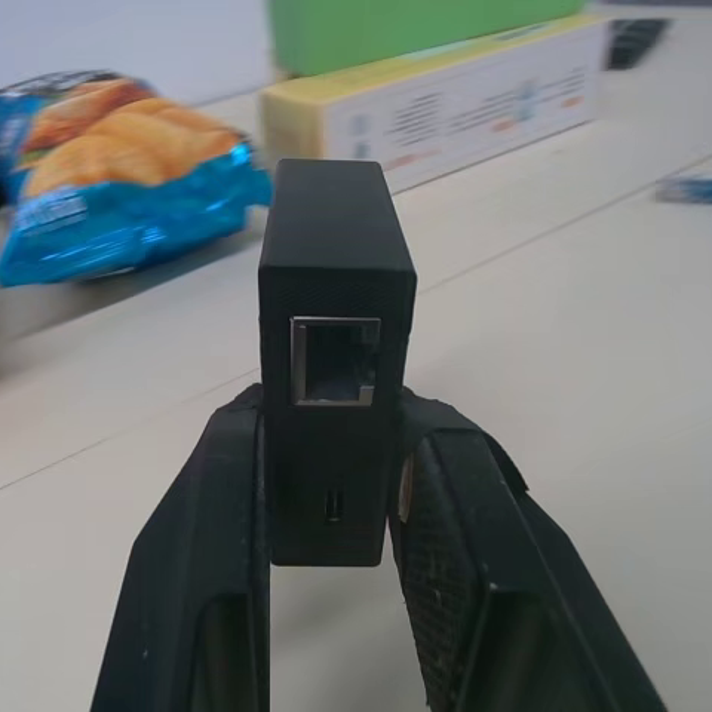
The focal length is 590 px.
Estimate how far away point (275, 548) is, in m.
0.094
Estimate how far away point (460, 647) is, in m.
0.063
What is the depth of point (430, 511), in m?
0.069
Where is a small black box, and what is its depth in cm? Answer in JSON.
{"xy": [337, 298], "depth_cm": 7.5}
